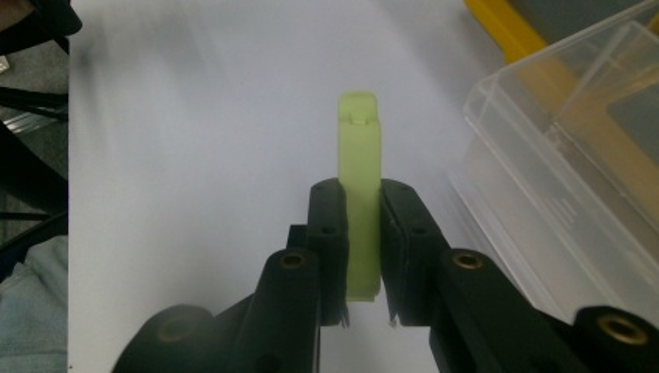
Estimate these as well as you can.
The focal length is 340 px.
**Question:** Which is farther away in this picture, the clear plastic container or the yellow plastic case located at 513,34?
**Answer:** yellow plastic case

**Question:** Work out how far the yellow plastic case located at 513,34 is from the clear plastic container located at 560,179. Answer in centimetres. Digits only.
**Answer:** 17.0

